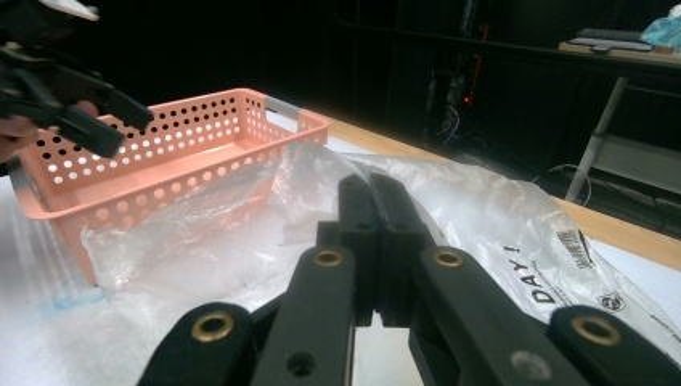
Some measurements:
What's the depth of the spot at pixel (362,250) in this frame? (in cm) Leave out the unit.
8.2
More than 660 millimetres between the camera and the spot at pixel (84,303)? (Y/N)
N.
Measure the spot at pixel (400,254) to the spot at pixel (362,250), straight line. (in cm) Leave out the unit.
0.9
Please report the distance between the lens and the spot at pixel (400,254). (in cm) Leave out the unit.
8.0
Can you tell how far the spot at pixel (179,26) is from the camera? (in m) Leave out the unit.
0.978
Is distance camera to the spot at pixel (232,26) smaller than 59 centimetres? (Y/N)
N.
